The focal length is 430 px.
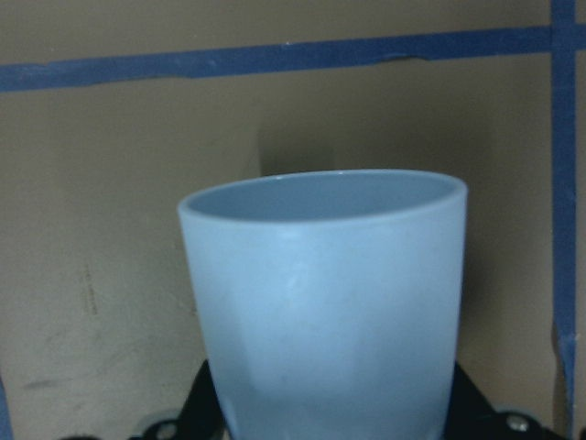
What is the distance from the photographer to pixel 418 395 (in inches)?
4.50

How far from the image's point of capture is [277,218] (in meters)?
0.15

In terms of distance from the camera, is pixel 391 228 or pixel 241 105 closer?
pixel 391 228

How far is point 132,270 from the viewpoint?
165mm

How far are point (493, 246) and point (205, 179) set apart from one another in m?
0.12

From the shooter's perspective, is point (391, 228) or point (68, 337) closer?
point (391, 228)

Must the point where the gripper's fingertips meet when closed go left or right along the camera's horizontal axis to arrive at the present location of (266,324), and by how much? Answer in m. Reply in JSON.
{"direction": "left", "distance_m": 0.019}

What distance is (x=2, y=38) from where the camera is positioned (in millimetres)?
151

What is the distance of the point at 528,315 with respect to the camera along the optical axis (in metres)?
0.18

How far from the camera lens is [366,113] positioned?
16.2cm

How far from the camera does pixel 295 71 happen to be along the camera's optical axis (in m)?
0.16

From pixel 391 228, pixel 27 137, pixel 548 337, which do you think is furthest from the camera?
pixel 548 337

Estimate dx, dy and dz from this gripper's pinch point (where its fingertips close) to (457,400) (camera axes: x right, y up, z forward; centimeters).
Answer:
(3.6, 0.5, -3.5)

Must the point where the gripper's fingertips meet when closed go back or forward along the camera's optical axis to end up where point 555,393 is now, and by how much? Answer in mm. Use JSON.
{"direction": "forward", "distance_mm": 21}

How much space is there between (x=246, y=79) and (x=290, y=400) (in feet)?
0.36

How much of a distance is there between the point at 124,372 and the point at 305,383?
99 millimetres

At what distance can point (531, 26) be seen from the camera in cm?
16.0

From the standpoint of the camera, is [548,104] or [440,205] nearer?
[440,205]

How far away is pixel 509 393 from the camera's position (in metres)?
0.18

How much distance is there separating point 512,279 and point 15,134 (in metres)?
0.20

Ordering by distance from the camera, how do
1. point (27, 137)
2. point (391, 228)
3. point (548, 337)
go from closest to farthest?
point (391, 228), point (27, 137), point (548, 337)

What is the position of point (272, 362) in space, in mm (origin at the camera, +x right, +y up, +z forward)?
(-5, -35, 105)

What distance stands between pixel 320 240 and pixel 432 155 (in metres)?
0.09

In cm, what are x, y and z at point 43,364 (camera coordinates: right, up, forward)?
(-9.9, -5.7, 16.8)

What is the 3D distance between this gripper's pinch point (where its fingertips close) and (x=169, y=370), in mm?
63

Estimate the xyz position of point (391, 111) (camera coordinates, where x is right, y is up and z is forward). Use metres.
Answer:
(0.037, 0.042, 0.162)
